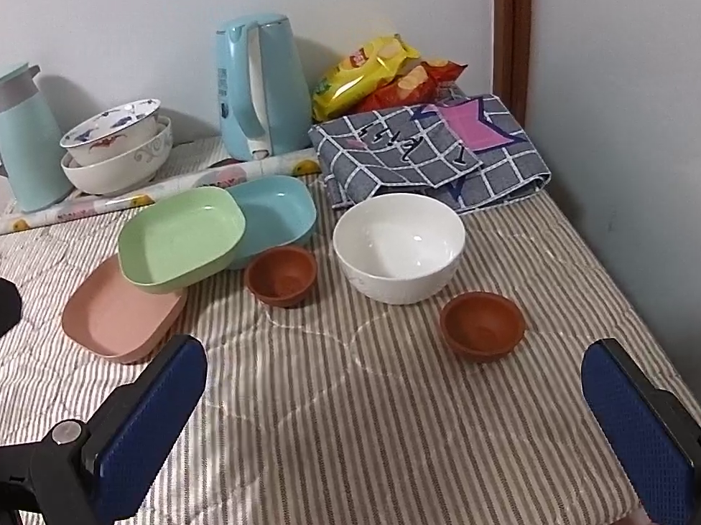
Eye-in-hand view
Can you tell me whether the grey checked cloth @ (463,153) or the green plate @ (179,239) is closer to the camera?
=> The green plate
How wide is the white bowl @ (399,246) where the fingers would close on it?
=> Around 11.9 cm
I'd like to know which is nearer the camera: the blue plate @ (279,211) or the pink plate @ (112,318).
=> The pink plate
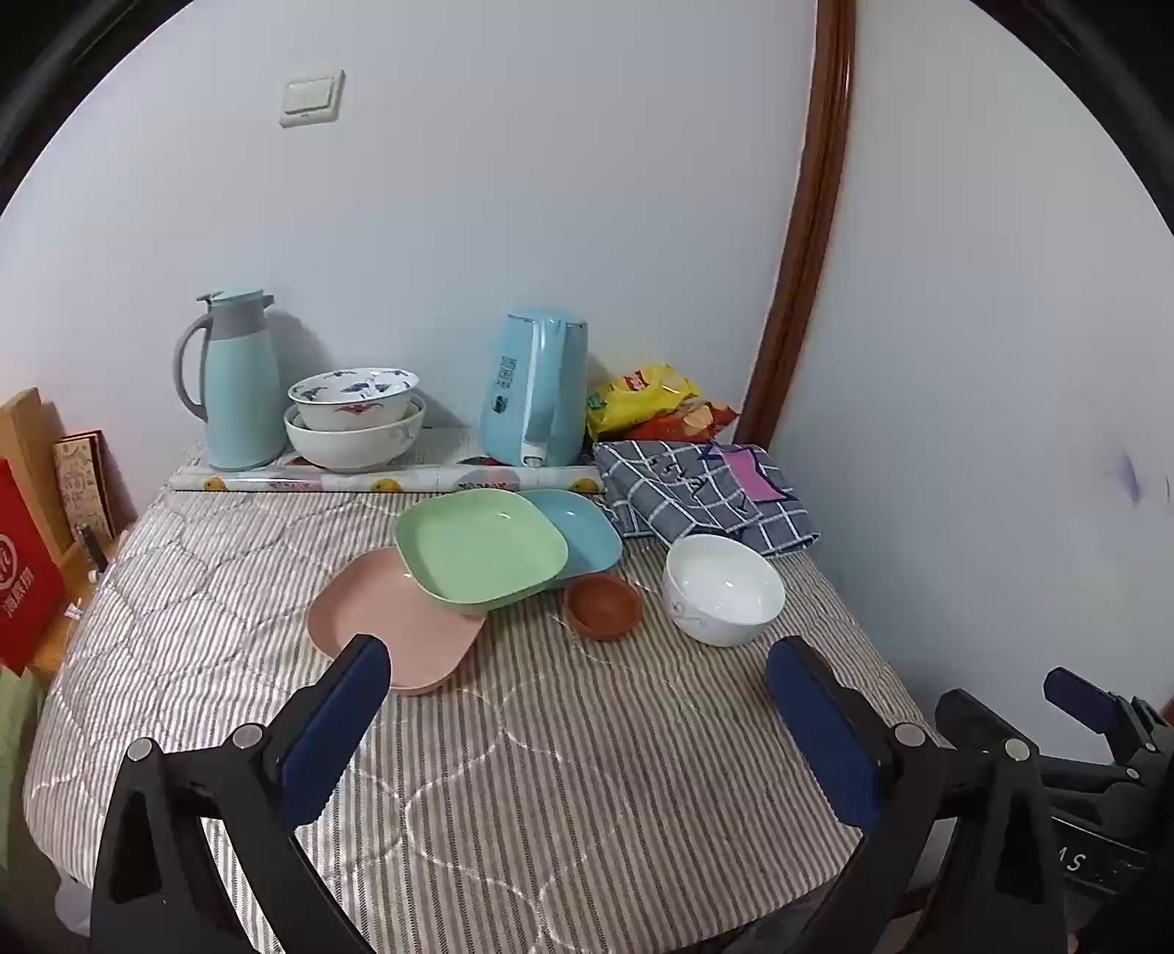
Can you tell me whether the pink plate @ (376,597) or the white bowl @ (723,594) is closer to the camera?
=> The pink plate
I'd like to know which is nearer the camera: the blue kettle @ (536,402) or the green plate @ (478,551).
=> The green plate
